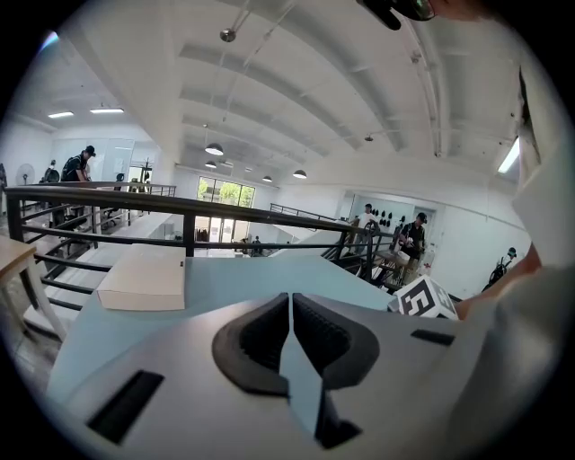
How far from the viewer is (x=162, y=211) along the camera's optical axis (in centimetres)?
50.2

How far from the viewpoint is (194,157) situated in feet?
16.26

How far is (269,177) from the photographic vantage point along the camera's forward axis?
19.239 ft

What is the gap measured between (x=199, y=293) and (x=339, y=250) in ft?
4.50

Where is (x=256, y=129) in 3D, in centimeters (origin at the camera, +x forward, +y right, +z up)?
(410.0, -113.2, 353.7)

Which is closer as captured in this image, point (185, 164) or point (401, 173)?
point (401, 173)

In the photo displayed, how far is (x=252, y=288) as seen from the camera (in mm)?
477

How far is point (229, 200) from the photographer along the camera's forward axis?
5.77 meters

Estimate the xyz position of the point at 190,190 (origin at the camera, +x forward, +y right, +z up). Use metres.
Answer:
(5.283, -4.495, 1.775)

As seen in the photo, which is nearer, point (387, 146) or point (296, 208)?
point (387, 146)

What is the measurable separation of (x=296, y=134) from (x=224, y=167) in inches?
140.85

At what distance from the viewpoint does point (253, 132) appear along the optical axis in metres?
4.28

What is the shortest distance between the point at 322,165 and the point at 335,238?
3.35 meters

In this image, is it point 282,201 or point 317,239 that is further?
point 282,201

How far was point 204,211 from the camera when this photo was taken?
61.1cm

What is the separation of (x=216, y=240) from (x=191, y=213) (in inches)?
261.21

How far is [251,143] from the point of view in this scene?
4.64m
